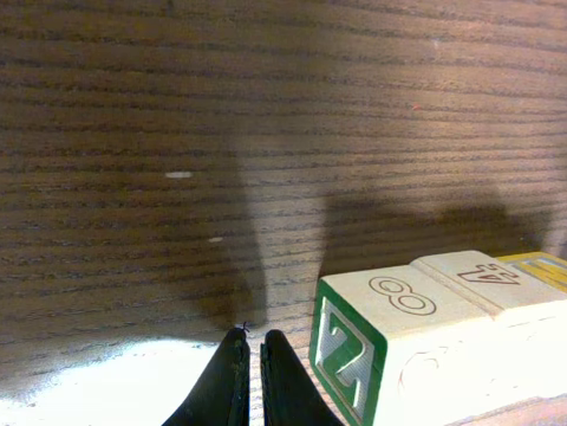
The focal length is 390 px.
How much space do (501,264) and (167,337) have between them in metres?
0.097

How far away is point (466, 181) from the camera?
0.385 ft

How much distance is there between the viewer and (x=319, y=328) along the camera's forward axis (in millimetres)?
104

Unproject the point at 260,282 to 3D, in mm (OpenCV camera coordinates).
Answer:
(-6, 18, 99)

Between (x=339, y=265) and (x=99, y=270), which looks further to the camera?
(x=339, y=265)

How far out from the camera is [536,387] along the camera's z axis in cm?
10.9

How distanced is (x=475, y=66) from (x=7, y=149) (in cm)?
11.3

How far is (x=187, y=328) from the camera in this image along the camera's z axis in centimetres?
9.5

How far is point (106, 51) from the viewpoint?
70 millimetres

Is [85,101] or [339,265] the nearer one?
[85,101]

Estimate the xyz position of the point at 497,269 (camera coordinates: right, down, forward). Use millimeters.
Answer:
(61, 16, 113)

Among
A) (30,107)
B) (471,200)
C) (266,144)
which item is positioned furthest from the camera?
(471,200)

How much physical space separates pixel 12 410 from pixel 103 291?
3.5 cm

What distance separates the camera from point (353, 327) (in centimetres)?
9.0

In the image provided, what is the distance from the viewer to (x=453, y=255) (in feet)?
0.393

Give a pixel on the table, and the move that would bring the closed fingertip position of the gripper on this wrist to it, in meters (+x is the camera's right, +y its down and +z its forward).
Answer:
[136,374], offset (-0.029, 0.007, -0.002)

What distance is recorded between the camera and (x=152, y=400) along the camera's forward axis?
0.320ft

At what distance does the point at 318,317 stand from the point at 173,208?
0.162ft
